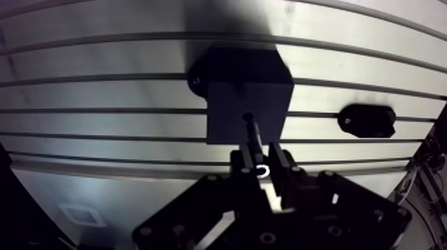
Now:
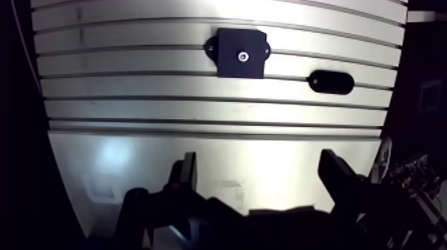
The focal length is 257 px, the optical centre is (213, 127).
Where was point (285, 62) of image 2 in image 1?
[312, 95]
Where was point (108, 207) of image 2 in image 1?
[92, 229]
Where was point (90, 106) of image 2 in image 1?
[48, 143]
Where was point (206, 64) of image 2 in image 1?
[190, 99]
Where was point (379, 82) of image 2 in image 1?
[422, 115]
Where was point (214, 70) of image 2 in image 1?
[203, 107]
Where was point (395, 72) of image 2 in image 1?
[444, 102]
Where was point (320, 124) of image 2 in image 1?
[342, 160]
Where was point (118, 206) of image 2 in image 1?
[103, 228]
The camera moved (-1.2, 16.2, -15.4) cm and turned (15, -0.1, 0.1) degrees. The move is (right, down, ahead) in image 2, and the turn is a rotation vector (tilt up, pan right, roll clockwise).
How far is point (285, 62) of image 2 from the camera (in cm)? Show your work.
Match in image 1: (312, 95)
Lens distortion: too large to triangulate
Estimated depth ≈ 45.7 cm
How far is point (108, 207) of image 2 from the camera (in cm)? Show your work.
Match in image 1: (92, 229)
Lens distortion: too large to triangulate
Estimated depth ≈ 60.3 cm
